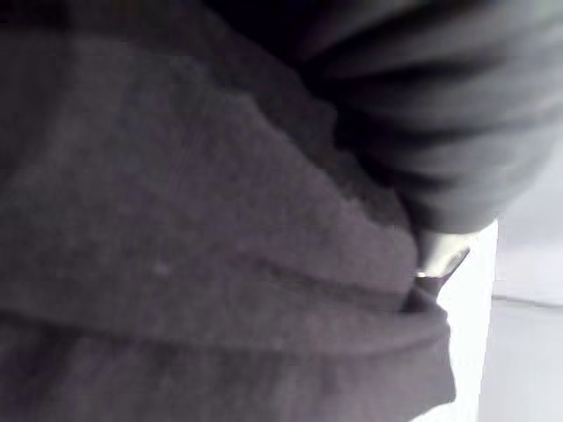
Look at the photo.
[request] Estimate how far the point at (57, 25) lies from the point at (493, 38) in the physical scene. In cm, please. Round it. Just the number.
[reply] 12
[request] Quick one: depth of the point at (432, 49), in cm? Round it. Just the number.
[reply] 8
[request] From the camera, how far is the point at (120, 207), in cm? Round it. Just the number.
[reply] 6
